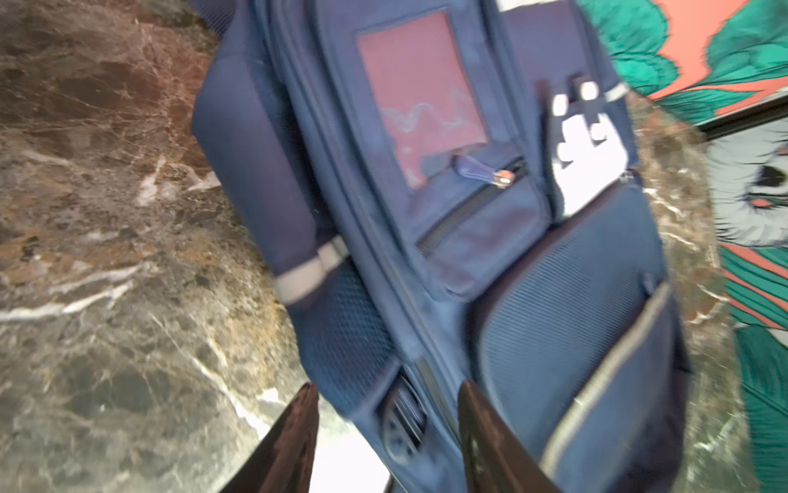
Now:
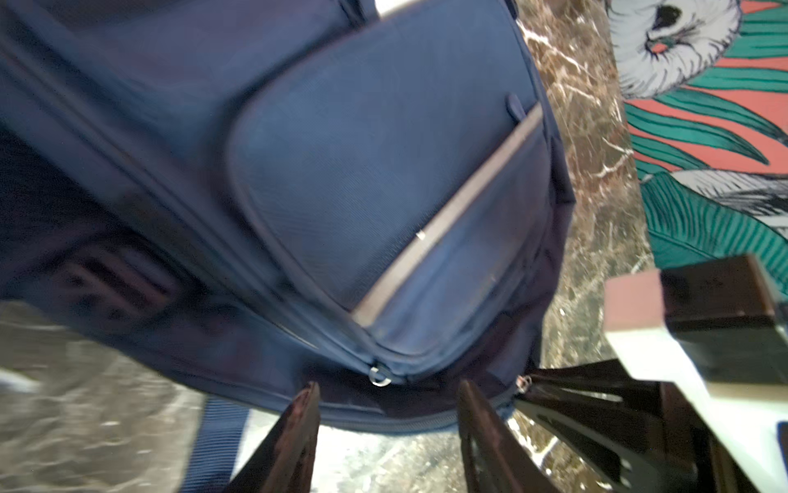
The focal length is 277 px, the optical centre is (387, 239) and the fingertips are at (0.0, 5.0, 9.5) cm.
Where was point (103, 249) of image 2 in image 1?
[393, 389]
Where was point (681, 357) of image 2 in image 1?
out of view
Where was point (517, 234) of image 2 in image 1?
[646, 403]
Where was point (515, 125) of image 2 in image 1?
[646, 299]
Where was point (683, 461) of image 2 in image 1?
out of view
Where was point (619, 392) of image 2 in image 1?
out of view
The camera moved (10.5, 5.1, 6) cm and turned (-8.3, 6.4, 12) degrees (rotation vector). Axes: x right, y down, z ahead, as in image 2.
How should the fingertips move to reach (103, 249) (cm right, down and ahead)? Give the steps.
Match in image 1: (393, 389)
Lens distortion: small
Without the rotation = (393, 389) rotated by (8.3, -6.4, -12) degrees = (388, 340)
Shift in x = 388 - 103 = 285 px
Pixels from centre = 388 - 387 = 1 px
Depth = (focal length · move right - pixels from centre · move ahead) / shift = (277 · 10.5 - 1 · 6) / 285 = (2908.5 - 6) / 285 = 2902.5 / 285 = 10.2 cm
Right of the camera = (x - centre x) · depth / focal length = (103 - 387) · 10.2 / 277 = -10.5 cm
Down from the camera = (y - centre y) · depth / focal length = (249 - 239) · 10.2 / 277 = 0.4 cm
Offset = (right, down, depth) - fingertips = (-10.5, 0.4, 10.2) - (0.0, 5.0, 9.5) = (-10.5, -4.6, 0.7) cm
Between the fingers? no
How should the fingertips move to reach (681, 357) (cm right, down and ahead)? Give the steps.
Match in image 1: out of view, so can't triangulate
Depth ≈ 8.8 cm
Right of the camera ≈ 9.4 cm
Down from the camera ≈ 3.5 cm
Offset = (right, down, depth) - fingertips = (9.4, 3.5, 8.8) - (0.0, 5.0, 9.5) = (9.4, -1.5, -0.7) cm
Between the fingers? no
